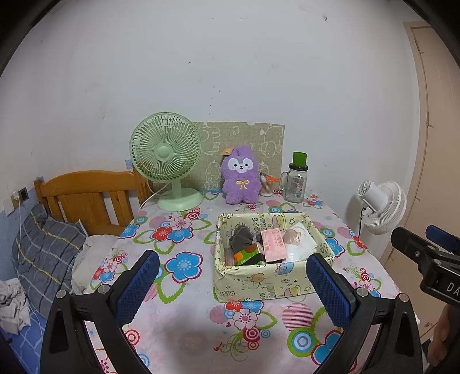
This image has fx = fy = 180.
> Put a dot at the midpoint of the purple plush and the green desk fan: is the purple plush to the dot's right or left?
Right.
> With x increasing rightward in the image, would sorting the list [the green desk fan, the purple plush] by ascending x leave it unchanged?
Yes.
